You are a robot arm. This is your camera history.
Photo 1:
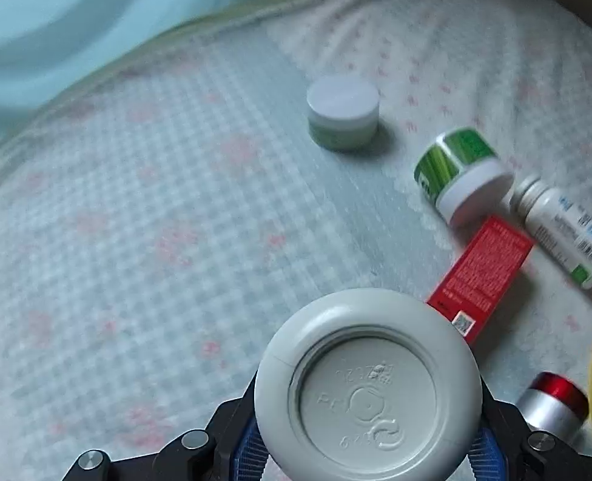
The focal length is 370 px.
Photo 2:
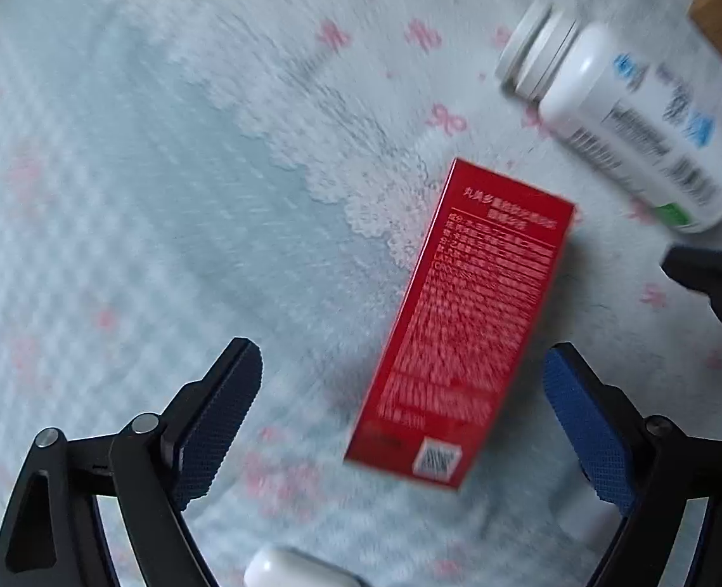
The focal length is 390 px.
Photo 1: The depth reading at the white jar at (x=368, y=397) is 81 mm.
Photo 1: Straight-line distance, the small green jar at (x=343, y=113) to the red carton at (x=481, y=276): 187 mm.
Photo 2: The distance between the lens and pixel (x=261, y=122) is 145 mm.
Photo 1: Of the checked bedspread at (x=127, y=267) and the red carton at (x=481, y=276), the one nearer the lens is the red carton.
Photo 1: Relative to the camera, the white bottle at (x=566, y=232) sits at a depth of 242 mm.
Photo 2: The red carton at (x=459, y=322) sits 111 mm from the camera.
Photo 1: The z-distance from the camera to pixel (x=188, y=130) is 390 mm.
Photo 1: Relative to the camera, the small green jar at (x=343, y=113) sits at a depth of 322 mm.
